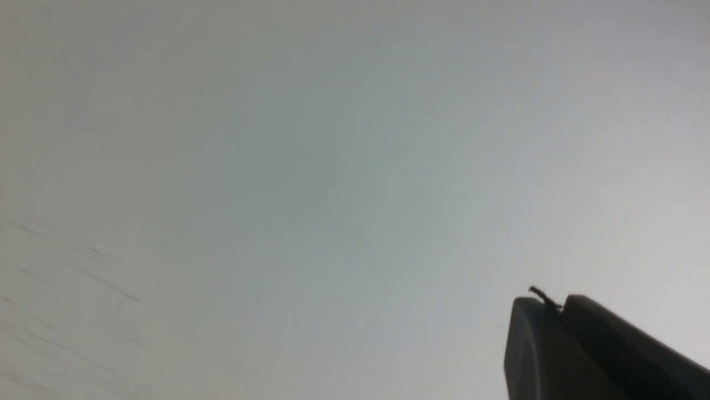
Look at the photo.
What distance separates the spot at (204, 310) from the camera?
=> 0.696 m
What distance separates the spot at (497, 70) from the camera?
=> 0.647 m
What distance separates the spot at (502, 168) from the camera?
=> 0.662 m
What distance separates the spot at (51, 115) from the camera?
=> 0.667 m
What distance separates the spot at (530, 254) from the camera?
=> 0.675 m
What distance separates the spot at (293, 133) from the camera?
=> 0.664 m
